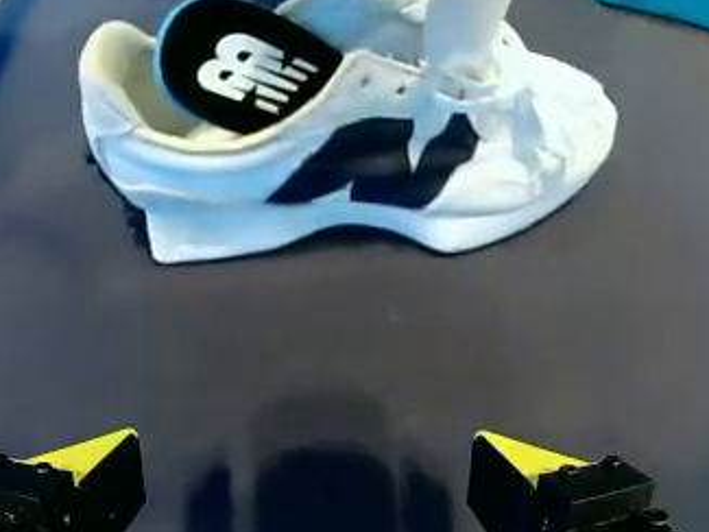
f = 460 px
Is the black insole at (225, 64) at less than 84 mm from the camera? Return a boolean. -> false
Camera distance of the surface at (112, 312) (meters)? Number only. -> 0.227
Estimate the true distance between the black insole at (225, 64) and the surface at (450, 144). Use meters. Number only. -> 0.103
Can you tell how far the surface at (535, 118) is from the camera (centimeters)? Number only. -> 20.0
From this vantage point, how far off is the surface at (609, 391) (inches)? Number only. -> 8.8
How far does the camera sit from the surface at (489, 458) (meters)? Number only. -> 0.106
